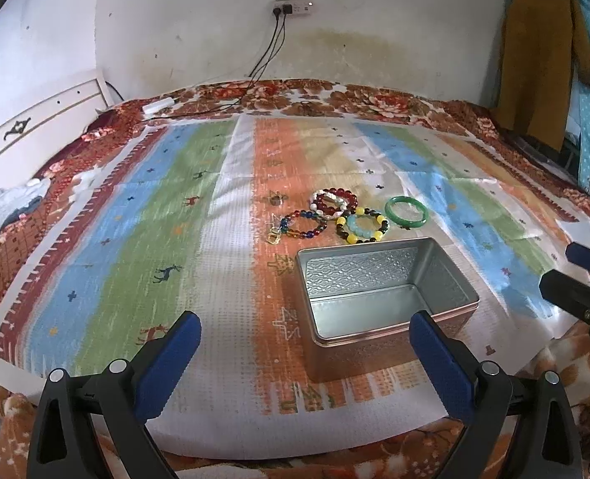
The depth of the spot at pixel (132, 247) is 304 millimeters.
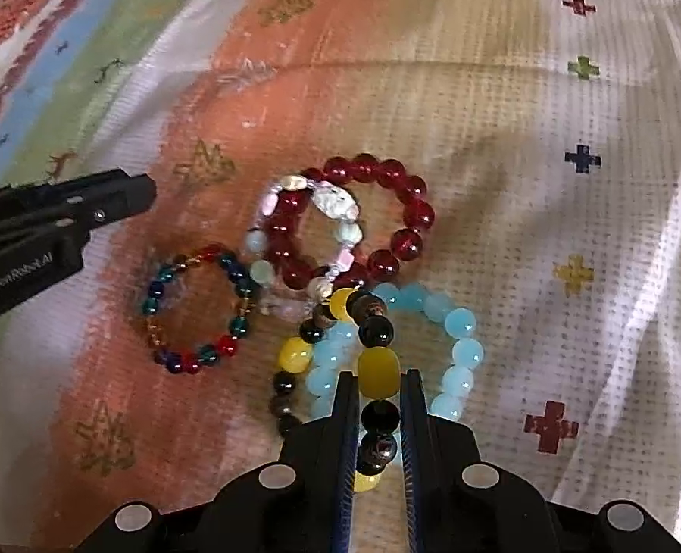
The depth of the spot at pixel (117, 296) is 228 millimeters.
